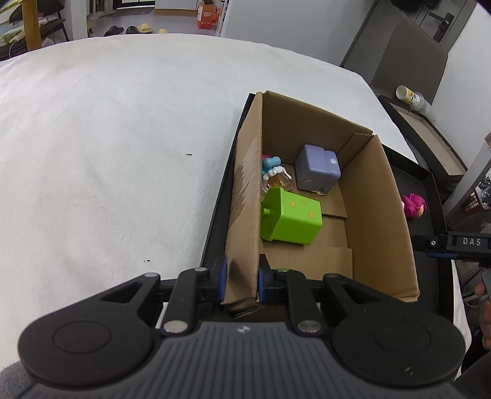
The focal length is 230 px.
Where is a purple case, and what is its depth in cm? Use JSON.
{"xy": [318, 171], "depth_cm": 25.0}
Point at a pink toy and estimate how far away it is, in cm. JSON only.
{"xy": [415, 205], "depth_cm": 31.2}
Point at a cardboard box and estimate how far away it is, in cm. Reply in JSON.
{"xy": [362, 241], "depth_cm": 24.1}
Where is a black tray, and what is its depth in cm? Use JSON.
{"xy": [413, 172], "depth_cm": 38.5}
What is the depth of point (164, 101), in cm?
33.3
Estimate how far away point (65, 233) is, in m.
0.195
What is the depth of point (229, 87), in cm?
39.5
